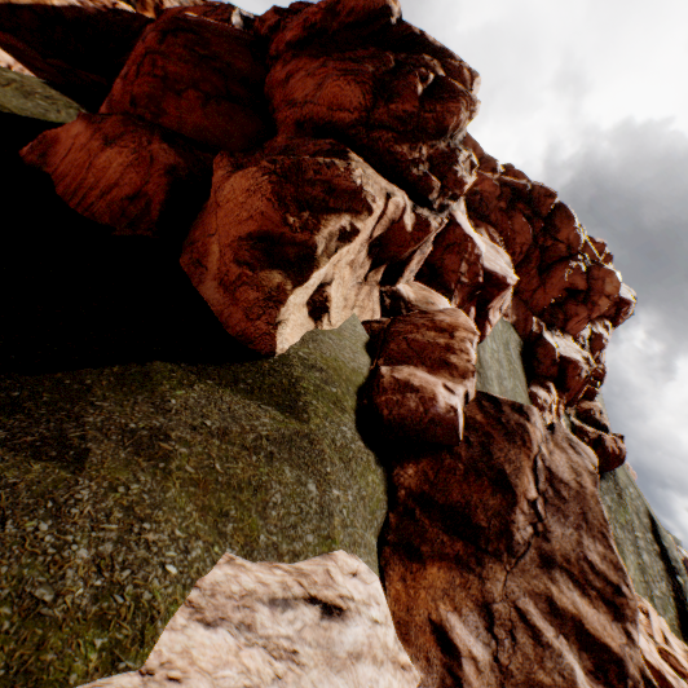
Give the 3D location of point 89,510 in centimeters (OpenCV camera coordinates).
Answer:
(-187, 122, 296)

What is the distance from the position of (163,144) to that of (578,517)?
1068 cm

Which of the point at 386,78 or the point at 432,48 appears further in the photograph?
the point at 432,48

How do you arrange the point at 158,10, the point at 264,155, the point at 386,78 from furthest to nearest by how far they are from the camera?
1. the point at 158,10
2. the point at 386,78
3. the point at 264,155

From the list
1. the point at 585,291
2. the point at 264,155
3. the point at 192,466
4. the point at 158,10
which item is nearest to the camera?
the point at 192,466

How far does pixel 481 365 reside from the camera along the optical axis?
31336 mm

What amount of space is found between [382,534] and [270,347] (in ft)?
8.68

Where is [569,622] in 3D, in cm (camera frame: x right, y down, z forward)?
(239, 297, 466)

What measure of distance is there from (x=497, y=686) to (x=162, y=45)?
13.9 metres

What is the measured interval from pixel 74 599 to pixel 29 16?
35.0 metres

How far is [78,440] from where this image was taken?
3.44m

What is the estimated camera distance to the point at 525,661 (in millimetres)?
4172

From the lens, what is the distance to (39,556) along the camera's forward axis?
8.55ft

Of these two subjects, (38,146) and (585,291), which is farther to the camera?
(585,291)

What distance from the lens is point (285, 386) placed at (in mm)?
5149

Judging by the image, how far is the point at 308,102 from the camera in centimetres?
864

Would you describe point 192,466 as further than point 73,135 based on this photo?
No

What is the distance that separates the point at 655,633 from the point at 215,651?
49587 mm

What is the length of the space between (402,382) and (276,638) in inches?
146

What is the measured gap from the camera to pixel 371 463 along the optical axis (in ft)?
16.2

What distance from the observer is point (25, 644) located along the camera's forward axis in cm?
225

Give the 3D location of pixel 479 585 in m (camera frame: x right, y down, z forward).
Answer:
(1.43, 2.57, 4.59)

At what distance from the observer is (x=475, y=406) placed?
6.40 metres
